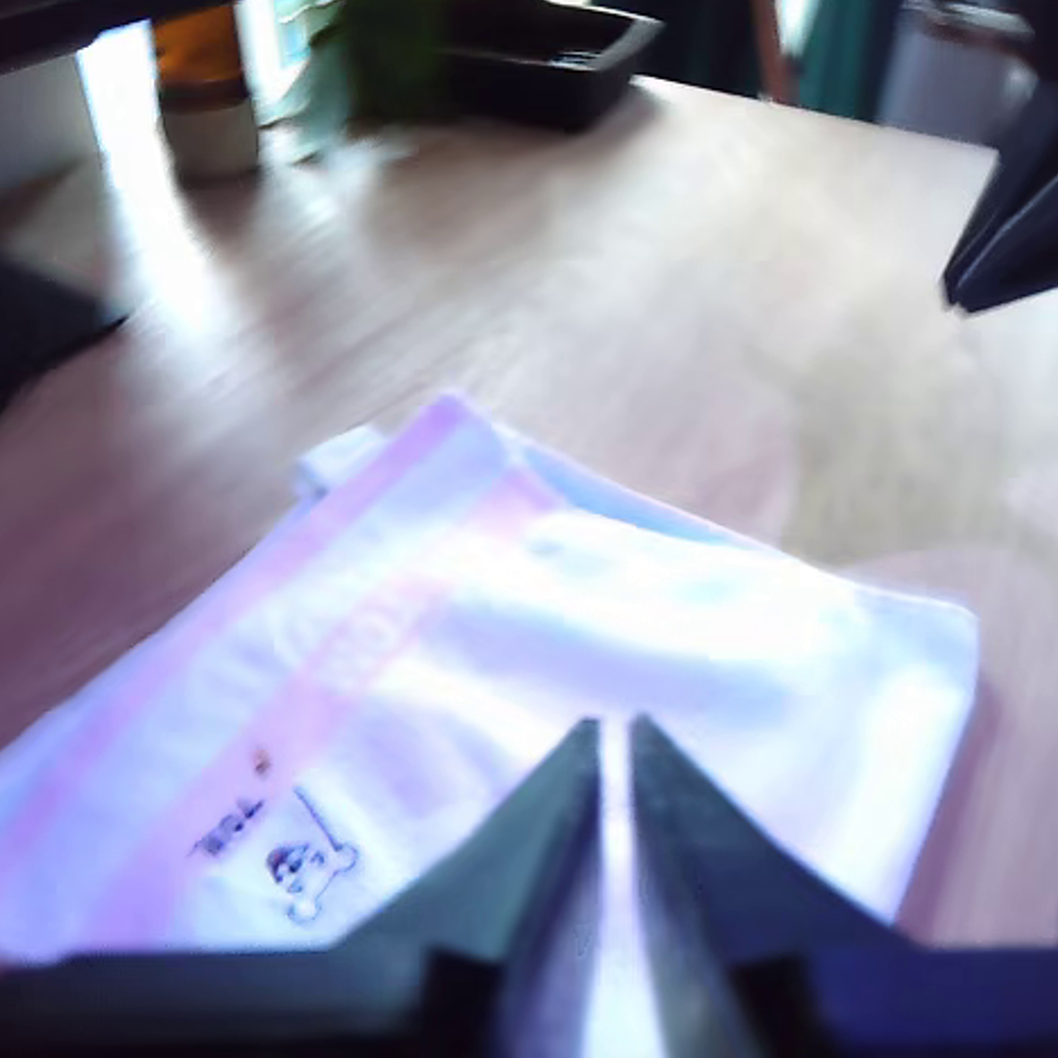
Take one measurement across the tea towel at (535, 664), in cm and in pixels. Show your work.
Actual size ≈ 29.4 cm
Endpoints: (84, 686), (978, 644)
Apparent size = √((978 − 84)² + (686 − 644)²) = 895 px
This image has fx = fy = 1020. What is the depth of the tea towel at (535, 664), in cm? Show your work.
Distance from the camera = focal length × actual size / apparent size = 1020 × 29.4 / 895 = 33.5 cm
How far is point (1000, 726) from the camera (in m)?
0.33
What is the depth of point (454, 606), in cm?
35.6
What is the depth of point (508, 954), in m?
0.08
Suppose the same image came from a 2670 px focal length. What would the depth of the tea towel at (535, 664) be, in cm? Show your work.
Distance from the camera = focal length × actual size / apparent size = 2670 × 29.4 / 895 = 87.7 cm
